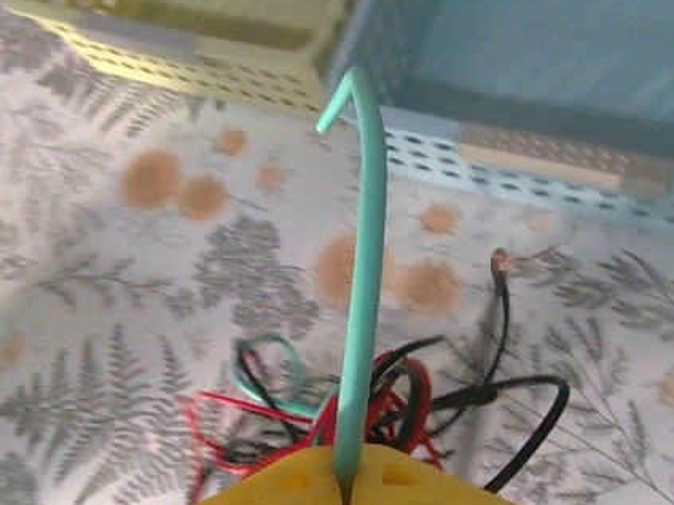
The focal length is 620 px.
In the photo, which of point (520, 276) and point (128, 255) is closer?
point (520, 276)

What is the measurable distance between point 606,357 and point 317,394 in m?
0.139

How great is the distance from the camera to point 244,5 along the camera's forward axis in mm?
410

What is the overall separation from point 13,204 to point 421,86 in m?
0.276

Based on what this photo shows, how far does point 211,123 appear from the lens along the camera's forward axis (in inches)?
15.34

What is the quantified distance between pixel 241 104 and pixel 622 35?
0.725ft

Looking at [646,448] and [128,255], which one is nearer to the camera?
[646,448]

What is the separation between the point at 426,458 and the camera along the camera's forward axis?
29.2 centimetres

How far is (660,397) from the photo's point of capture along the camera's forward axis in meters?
0.275

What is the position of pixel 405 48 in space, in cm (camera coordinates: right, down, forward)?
(3.7, -11.2, 33.9)

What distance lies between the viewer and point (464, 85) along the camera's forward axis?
0.348 m

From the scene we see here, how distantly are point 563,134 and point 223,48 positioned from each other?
17.9cm

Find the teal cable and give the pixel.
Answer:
(364, 263)

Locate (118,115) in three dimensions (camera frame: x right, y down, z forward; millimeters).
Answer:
(-145, -91, 412)

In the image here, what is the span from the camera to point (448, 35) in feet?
1.185

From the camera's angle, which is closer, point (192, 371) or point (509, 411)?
point (509, 411)

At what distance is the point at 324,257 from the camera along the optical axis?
339mm

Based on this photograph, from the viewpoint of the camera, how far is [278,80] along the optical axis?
324 mm
